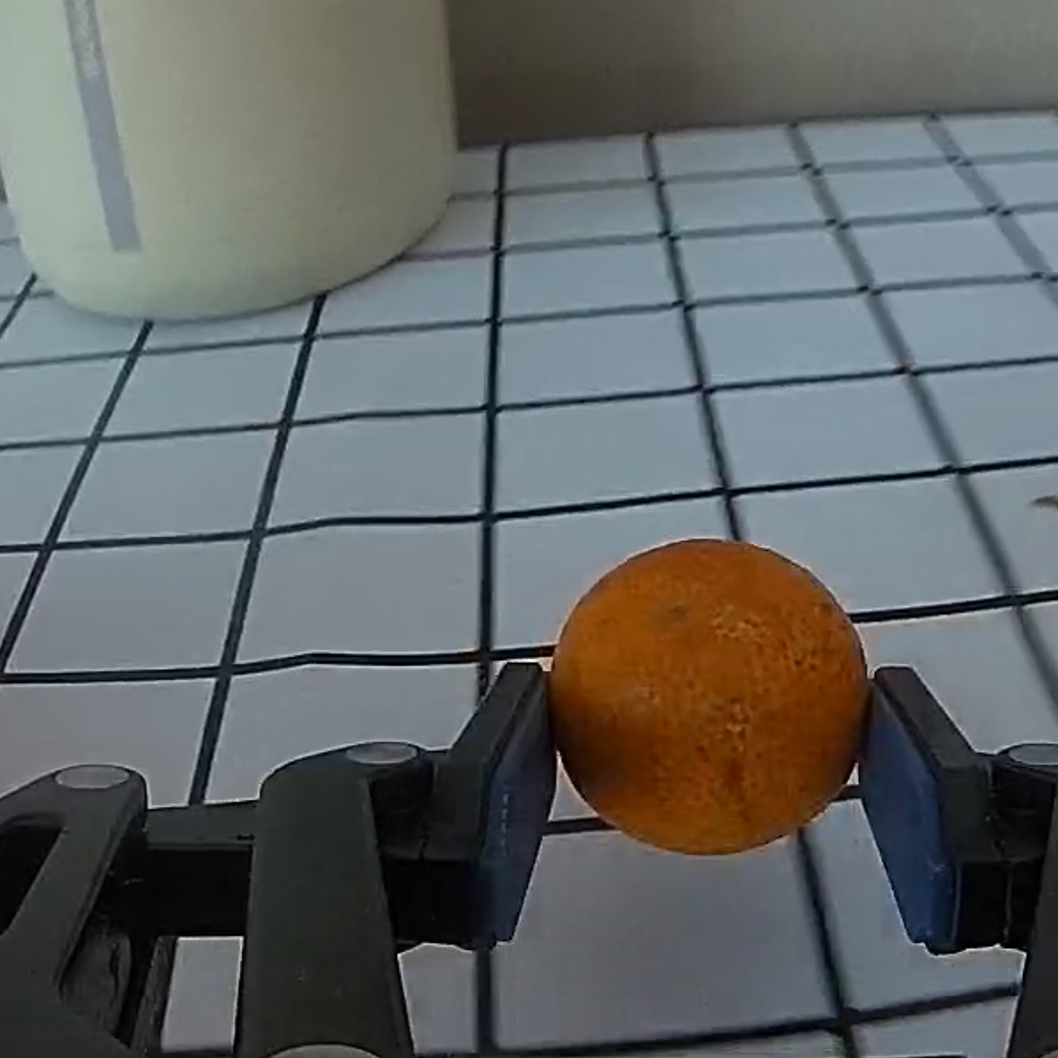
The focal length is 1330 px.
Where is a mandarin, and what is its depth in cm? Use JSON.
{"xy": [707, 686], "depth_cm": 13.6}
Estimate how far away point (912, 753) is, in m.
0.118
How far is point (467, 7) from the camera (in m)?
0.438
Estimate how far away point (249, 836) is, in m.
0.092
